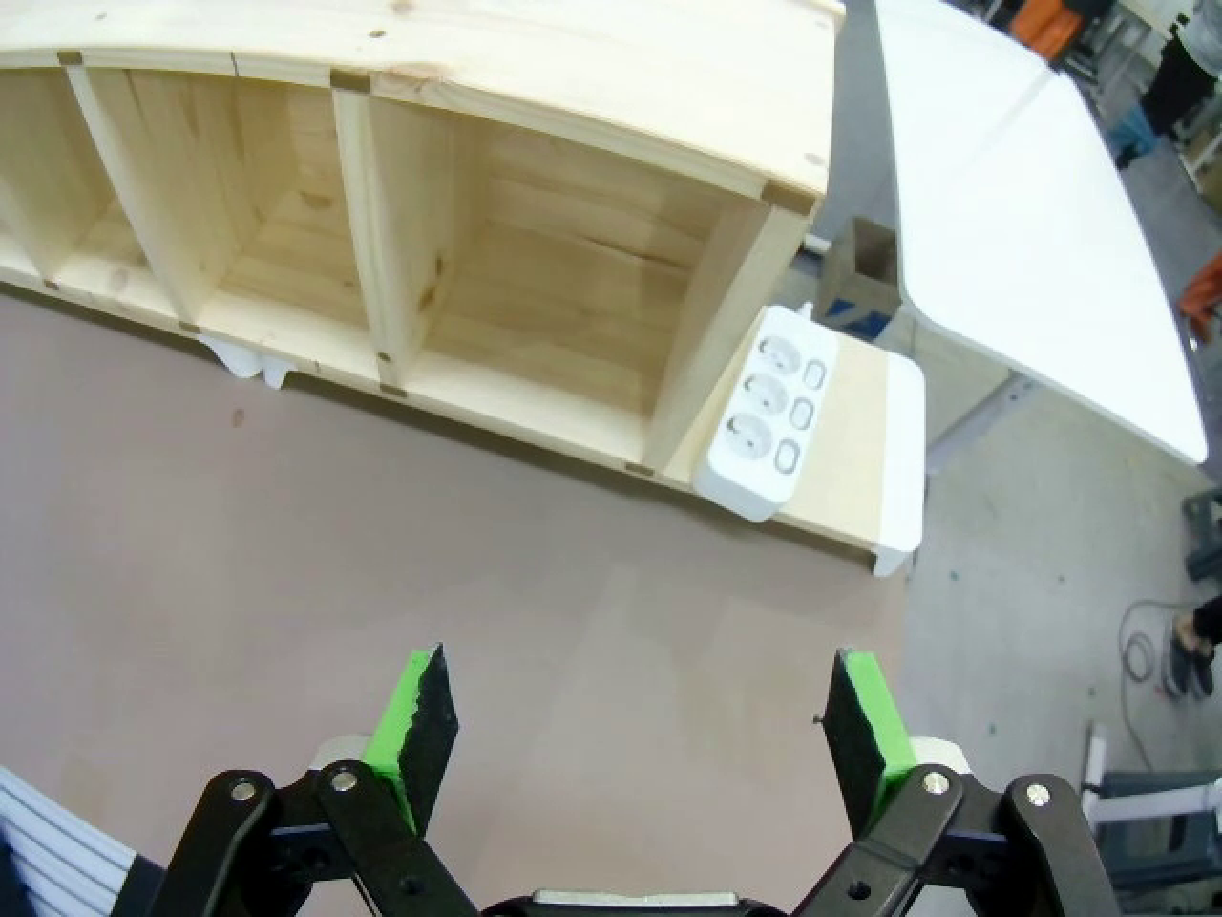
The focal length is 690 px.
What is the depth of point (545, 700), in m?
0.482
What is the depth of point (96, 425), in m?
0.492
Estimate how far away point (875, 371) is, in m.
0.603
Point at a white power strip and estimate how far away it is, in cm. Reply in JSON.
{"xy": [749, 472], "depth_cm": 48.3}
